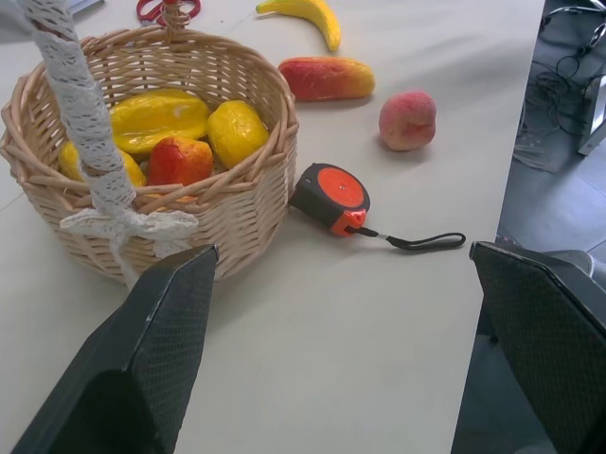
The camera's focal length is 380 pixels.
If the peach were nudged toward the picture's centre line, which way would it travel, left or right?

left

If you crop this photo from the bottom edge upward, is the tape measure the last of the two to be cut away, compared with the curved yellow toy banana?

no

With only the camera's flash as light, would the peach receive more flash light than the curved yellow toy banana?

yes

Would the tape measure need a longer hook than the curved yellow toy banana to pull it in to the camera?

no

